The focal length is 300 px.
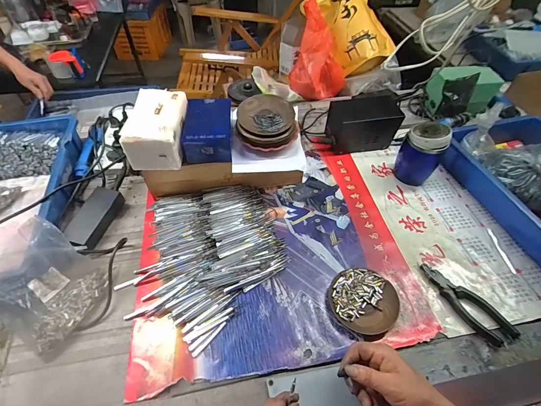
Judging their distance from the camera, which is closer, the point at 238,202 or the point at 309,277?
the point at 309,277

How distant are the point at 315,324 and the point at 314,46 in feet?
2.321

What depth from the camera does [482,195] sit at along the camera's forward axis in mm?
658

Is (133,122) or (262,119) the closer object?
(133,122)

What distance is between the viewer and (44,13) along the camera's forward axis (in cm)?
141.3

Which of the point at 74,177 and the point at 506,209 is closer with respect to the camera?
the point at 506,209

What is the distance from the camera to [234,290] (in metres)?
0.525

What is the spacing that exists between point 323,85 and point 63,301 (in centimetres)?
82.0

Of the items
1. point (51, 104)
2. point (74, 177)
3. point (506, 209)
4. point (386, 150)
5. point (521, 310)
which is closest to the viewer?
point (521, 310)

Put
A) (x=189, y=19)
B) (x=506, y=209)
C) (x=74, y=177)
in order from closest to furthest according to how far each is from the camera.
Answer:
(x=506, y=209)
(x=74, y=177)
(x=189, y=19)

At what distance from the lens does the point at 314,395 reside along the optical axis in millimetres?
425

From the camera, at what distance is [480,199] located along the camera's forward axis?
66.6 cm

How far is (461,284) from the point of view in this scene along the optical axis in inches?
21.25

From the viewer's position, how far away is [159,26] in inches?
83.20

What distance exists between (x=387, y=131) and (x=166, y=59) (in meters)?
2.013

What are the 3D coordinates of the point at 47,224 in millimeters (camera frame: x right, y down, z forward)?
(-358, 34, 476)

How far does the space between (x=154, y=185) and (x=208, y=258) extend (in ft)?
0.655

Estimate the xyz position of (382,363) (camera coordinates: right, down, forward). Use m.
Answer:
(0.150, 0.214, 0.397)

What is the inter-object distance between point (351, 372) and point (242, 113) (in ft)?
1.619

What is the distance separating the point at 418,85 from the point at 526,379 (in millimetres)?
786

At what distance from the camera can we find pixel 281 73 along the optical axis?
1.034m

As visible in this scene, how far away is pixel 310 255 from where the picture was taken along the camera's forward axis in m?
0.581

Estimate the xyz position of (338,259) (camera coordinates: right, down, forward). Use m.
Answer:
(0.132, 0.109, 0.576)
